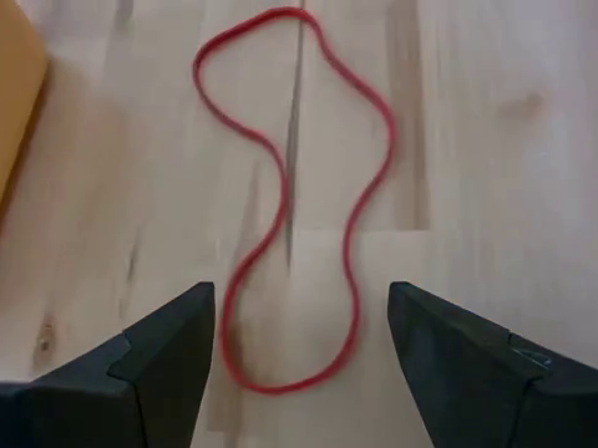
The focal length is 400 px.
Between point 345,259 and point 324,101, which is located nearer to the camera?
point 345,259

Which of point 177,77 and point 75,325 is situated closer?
point 75,325

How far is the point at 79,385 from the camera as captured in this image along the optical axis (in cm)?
5.4

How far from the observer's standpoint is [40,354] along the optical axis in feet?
0.429

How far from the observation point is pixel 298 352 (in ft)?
0.402

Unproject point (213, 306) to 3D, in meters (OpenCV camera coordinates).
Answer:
(-0.022, 0.021, 0.101)

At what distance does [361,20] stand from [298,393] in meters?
0.138

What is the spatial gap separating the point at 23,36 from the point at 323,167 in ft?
0.425

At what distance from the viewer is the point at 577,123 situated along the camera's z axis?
0.136 metres

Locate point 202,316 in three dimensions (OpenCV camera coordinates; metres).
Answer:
(-0.022, 0.021, 0.088)

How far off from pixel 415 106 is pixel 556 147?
0.150 feet

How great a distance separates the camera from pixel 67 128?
0.160 meters

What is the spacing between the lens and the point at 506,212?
13.0 cm

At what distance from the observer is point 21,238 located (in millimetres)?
146

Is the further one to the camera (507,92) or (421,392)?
(507,92)

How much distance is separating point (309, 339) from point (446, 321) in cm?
5.2

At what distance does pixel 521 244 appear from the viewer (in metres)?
0.126
